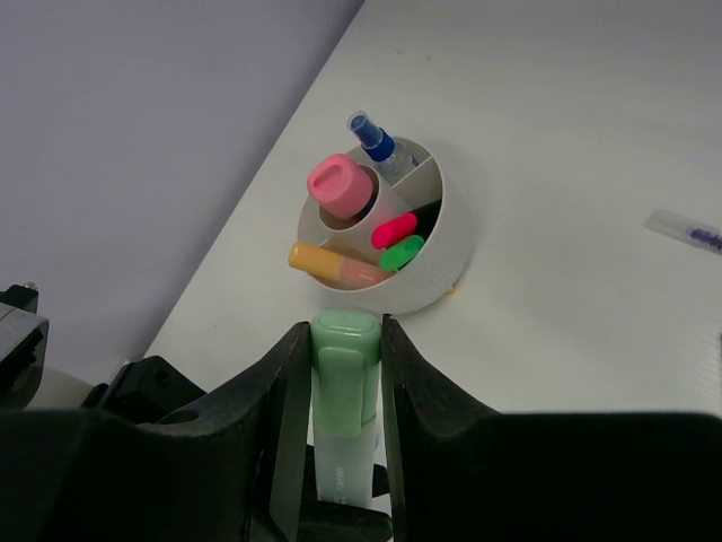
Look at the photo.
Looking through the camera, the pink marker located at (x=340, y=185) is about 32.7 centimetres away.
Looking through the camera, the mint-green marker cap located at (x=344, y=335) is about 13.8 centimetres away.
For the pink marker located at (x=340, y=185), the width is 5.3 centimetres.
